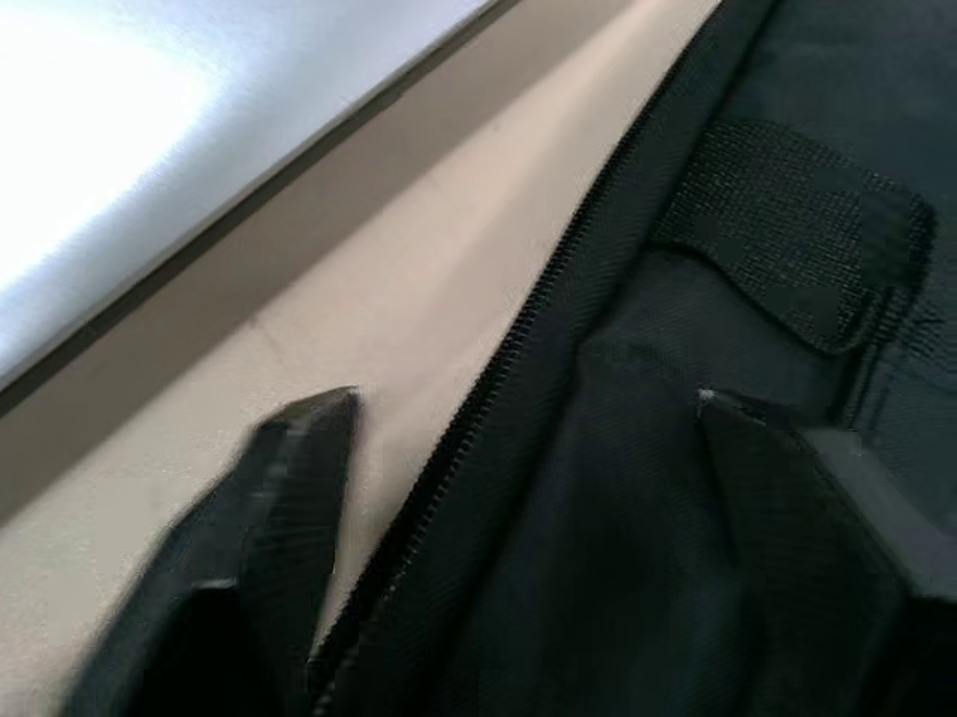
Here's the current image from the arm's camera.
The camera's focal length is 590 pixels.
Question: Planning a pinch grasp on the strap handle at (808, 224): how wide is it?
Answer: The strap handle at (808, 224): about 2.0 inches.

